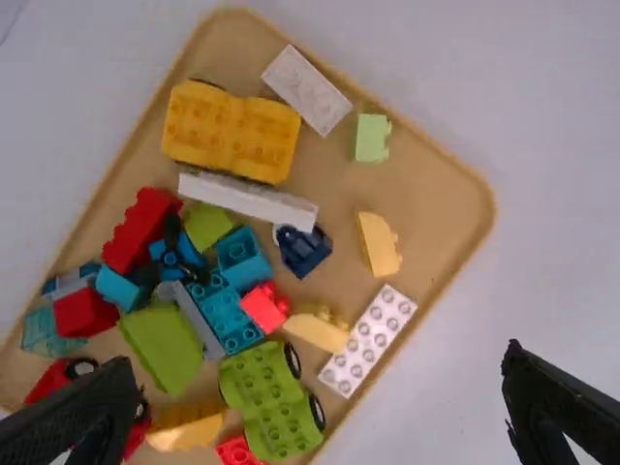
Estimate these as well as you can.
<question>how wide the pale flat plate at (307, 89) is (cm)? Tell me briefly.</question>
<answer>The pale flat plate at (307, 89) is roughly 3.2 cm across.</answer>
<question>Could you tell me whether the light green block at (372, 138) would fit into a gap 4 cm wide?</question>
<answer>Yes</answer>
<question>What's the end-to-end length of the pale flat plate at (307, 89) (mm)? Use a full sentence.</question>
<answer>At its longest, the pale flat plate at (307, 89) measures roughly 67 mm.</answer>
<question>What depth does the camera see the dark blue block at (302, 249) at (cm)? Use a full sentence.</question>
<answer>The dark blue block at (302, 249) has a depth from the camera of 27.2 cm.</answer>
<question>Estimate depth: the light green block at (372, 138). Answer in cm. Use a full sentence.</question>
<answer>Relative to the camera, the light green block at (372, 138) sits at a depth of 26.8 cm.</answer>
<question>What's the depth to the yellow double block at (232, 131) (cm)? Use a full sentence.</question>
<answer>The distance from the camera to the yellow double block at (232, 131) is 27.5 cm.</answer>
